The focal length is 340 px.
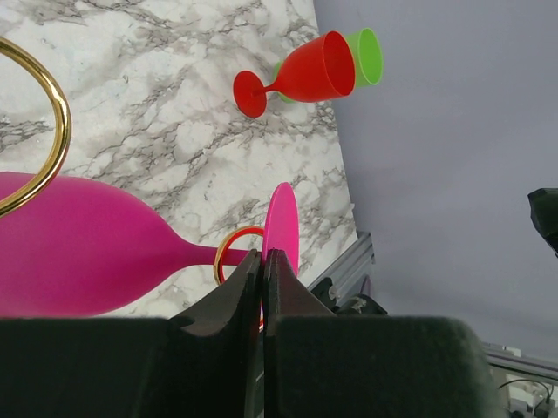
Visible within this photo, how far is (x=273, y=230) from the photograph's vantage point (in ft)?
0.50

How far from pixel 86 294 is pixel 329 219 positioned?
610 millimetres

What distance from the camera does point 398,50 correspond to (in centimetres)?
66.6

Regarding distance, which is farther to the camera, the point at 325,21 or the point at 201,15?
the point at 325,21

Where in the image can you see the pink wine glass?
(88,252)

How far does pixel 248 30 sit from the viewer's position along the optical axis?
1.798ft

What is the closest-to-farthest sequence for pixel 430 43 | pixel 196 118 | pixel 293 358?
pixel 293 358
pixel 196 118
pixel 430 43

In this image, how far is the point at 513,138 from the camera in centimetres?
60.7

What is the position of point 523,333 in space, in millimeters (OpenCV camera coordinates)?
(524, 259, 733)

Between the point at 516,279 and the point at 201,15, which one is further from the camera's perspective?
the point at 516,279

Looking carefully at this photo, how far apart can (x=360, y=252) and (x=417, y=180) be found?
0.22 meters

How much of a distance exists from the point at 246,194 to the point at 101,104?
0.24 meters

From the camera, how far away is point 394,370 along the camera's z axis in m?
0.03

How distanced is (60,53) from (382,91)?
0.58 m

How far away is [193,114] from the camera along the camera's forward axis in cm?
46.7

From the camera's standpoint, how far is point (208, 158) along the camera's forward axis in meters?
0.49

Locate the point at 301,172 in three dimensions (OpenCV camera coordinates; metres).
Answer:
(0.036, -0.078, 0.658)

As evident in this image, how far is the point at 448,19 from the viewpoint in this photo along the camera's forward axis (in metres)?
0.60
